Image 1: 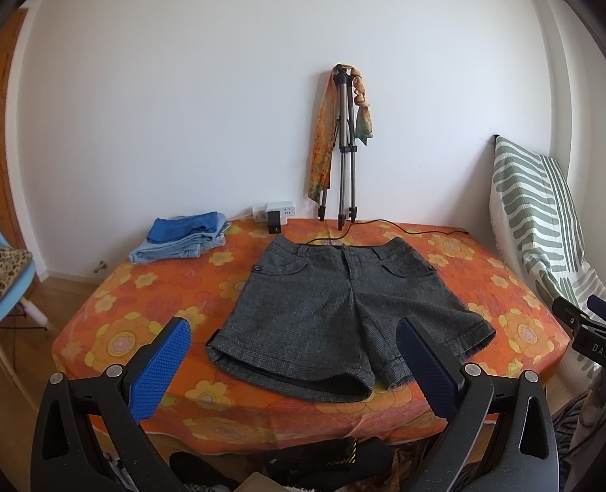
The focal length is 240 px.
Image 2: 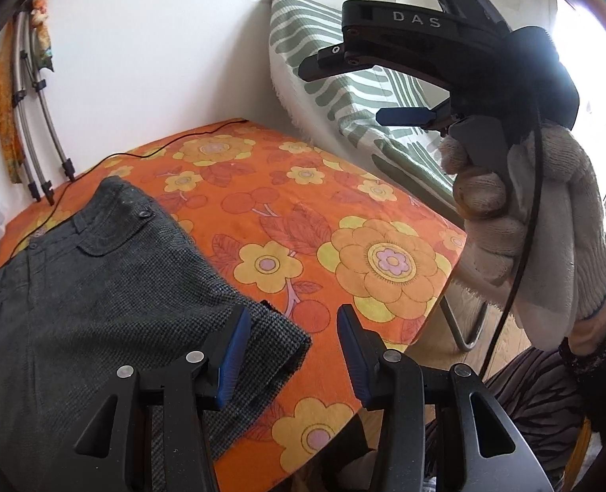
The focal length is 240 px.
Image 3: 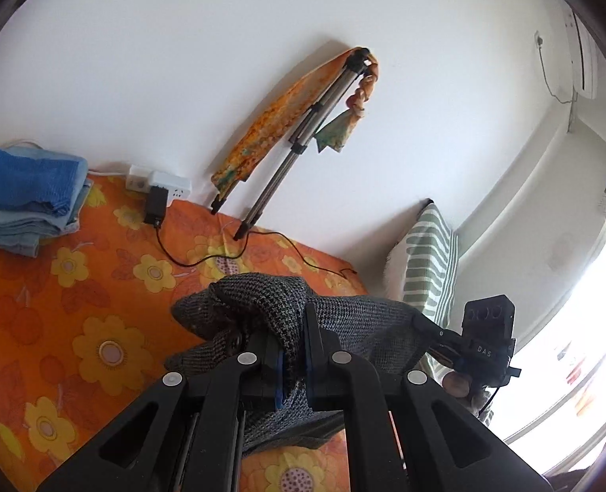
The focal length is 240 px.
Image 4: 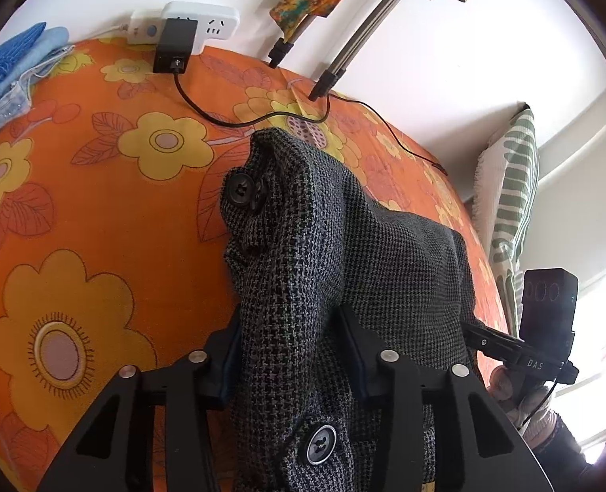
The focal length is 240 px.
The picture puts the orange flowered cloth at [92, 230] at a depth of 9.3 cm.
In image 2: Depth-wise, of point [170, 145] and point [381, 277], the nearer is point [381, 277].
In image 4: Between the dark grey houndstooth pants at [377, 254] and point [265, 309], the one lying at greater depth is the dark grey houndstooth pants at [377, 254].
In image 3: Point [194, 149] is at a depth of 44.0 cm.
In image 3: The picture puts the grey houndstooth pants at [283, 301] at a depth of 10.0 cm.
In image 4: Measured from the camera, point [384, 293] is 13.6 cm away.
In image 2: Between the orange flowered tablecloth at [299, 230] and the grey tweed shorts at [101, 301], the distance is 23.5 cm.
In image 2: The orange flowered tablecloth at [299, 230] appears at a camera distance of 29.2 cm.
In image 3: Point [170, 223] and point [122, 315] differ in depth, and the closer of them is point [122, 315].
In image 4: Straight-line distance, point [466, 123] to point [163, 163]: 73.5 cm.
